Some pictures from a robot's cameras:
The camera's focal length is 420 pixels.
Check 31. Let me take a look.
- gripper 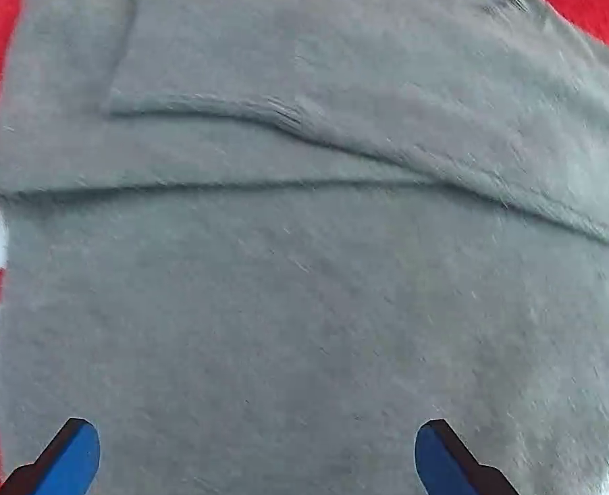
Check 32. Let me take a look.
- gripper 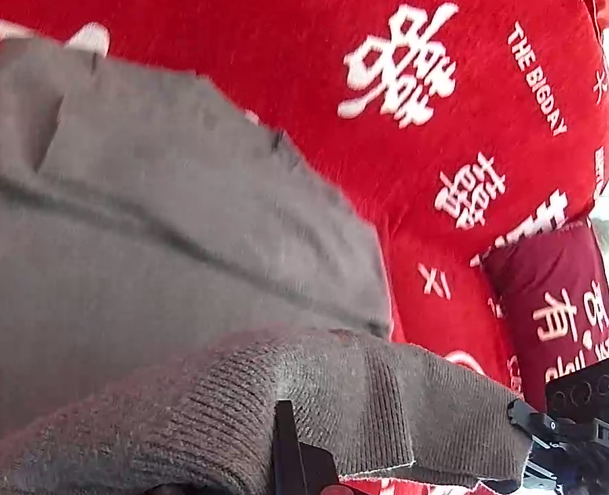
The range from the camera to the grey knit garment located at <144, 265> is 270 mm.
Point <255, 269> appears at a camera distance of 347 mm.
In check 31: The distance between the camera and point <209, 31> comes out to 179 mm.
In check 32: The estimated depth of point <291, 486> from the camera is 79 mm.
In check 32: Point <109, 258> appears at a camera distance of 250 mm.
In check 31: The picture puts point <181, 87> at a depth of 166 mm.
